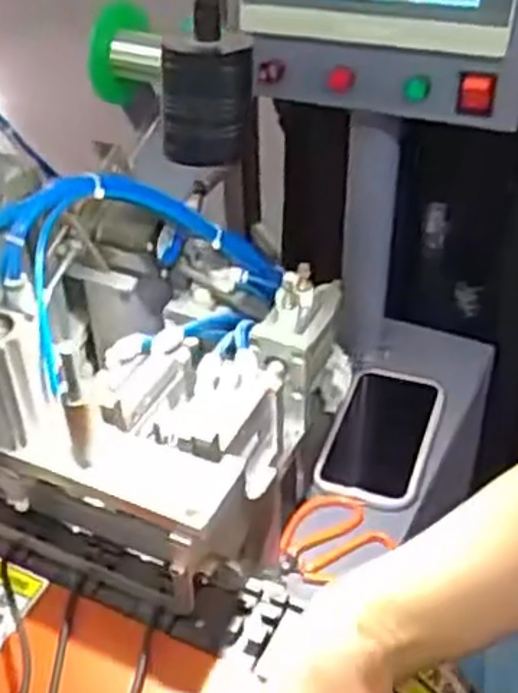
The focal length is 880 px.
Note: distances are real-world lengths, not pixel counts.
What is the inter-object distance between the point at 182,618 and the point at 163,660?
2.7 cm

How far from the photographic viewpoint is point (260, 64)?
2.246 feet

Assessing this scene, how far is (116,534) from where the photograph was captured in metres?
0.508

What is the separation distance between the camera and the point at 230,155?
395mm

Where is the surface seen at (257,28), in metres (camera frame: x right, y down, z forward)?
(-0.003, -0.236, 0.667)

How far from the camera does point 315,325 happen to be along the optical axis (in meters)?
0.650

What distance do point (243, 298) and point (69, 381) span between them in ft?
0.846

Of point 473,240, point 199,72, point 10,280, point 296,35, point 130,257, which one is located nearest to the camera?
point 199,72

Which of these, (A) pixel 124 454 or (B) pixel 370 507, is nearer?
(A) pixel 124 454

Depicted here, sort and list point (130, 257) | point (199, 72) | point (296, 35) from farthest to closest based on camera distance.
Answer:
point (296, 35)
point (130, 257)
point (199, 72)

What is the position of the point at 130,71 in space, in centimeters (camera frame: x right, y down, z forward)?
(-9.2, -19.3, 62.3)

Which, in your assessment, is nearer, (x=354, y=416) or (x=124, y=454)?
(x=124, y=454)

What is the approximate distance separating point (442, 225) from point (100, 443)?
0.515m

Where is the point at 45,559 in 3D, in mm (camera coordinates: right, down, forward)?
(-126, 126, 506)

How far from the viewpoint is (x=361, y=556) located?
26.44 inches

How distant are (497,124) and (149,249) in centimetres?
26.7

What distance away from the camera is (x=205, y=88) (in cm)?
37.2

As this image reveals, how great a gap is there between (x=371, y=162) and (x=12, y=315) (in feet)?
1.236

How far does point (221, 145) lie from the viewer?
39.2cm

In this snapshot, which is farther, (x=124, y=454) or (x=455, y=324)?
(x=455, y=324)

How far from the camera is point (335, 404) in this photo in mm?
782

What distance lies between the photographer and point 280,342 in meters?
0.631

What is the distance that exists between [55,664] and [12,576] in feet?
0.226
